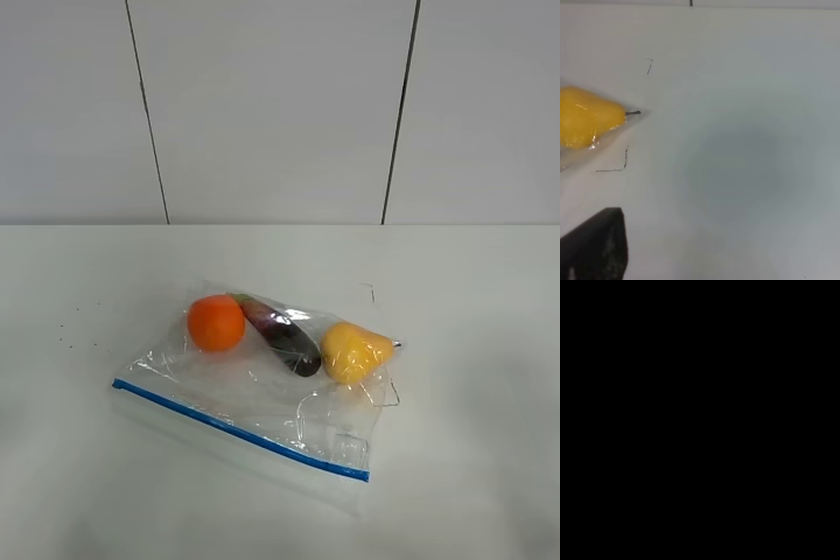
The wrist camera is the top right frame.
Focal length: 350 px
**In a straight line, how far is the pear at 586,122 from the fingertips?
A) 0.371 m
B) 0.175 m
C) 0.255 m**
A

